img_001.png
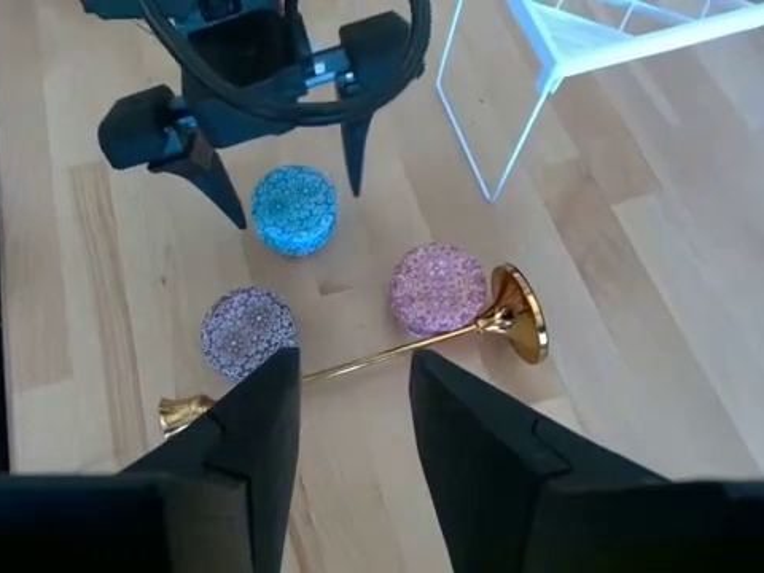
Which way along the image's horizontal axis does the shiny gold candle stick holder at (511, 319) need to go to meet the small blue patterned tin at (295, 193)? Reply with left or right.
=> Left
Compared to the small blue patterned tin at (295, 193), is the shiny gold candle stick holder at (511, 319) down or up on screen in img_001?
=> Down
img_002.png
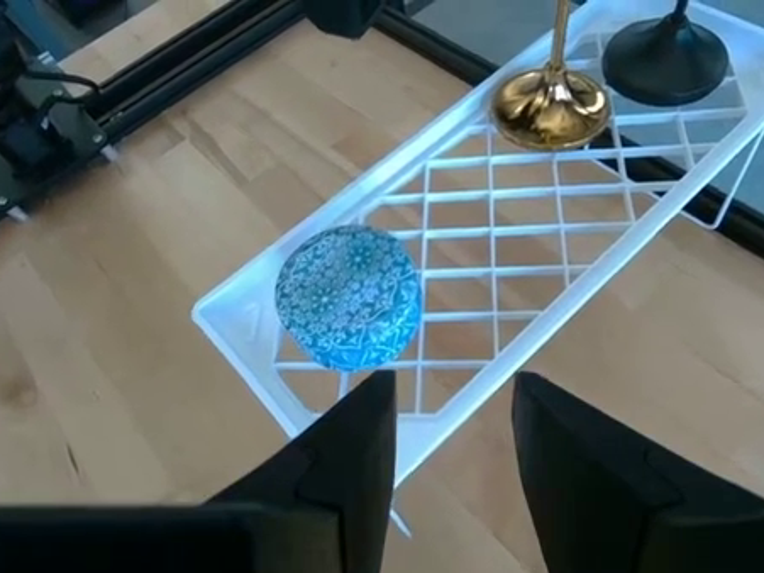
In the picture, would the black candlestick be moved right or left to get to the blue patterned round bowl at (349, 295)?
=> Left
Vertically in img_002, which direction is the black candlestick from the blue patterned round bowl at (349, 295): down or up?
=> Up
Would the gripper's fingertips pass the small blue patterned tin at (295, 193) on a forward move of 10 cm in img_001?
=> Nope
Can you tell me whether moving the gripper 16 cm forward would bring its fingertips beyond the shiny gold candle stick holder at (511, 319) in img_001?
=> Nope
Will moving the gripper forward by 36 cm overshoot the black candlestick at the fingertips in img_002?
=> Yep
